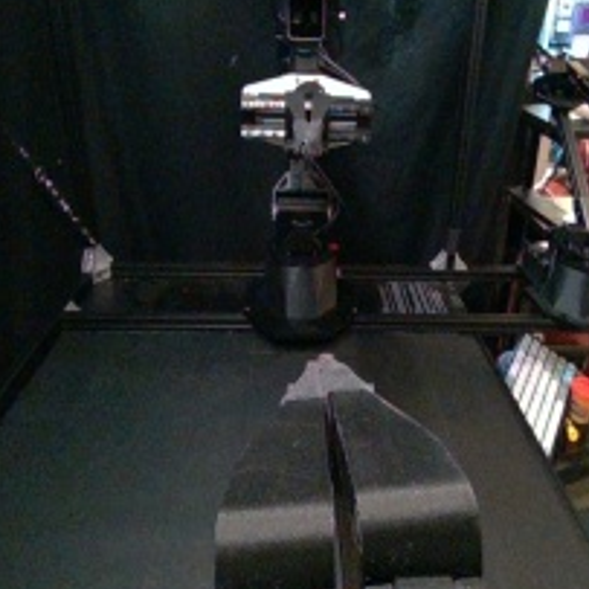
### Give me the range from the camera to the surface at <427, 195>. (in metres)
It's roughly 1.006 metres from the lens.

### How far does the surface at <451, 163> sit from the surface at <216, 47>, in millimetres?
It's about 526 millimetres.

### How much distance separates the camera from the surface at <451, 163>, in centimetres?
Approximately 97.1 centimetres.

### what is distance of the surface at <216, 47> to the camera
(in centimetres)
Depth: 94.5 centimetres.

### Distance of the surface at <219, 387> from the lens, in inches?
Depth: 26.4 inches.

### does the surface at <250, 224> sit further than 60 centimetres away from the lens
yes

